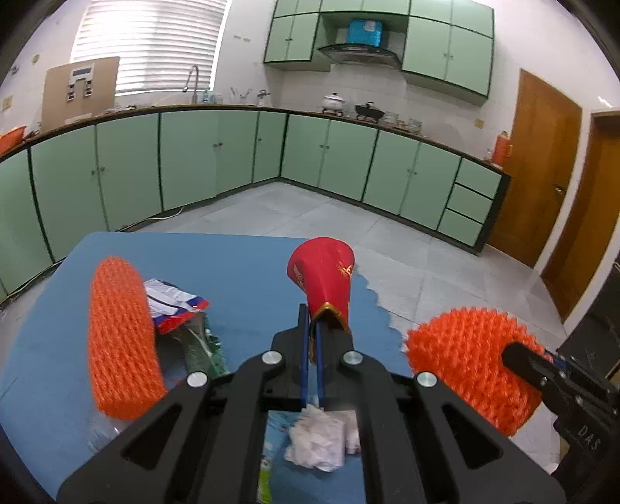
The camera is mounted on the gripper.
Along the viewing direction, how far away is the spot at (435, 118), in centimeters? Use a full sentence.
The spot at (435, 118) lies at roughly 185.1 centimeters from the camera.
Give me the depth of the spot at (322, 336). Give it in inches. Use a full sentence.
From the viewpoint of this photo, the spot at (322, 336) is 3.7 inches away.
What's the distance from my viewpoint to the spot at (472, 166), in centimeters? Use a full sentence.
Measured from the camera, the spot at (472, 166) is 145.9 centimeters away.
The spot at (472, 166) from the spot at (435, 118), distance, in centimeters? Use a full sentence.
The spot at (472, 166) and the spot at (435, 118) sit about 76.9 centimeters from each other.
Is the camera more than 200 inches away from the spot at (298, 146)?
No
